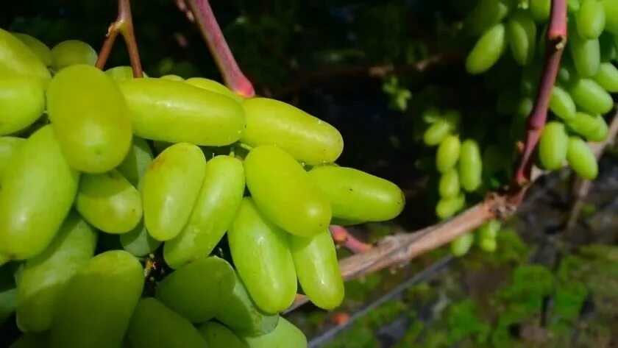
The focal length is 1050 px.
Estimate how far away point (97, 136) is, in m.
0.24
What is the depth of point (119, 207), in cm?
25.2
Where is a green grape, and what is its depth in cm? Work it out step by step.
Location: (182, 112)
Opposite edges: (126, 99), (243, 127)
Size in the image = √((243 − 126)² + (127 − 99)²) = 120 px
Physical size ≈ 3.0 cm
Depth = focal length × physical size ÷ size in the image = 1050 × 3.0 ÷ 120 = 26.2 cm
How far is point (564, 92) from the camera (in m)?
0.38
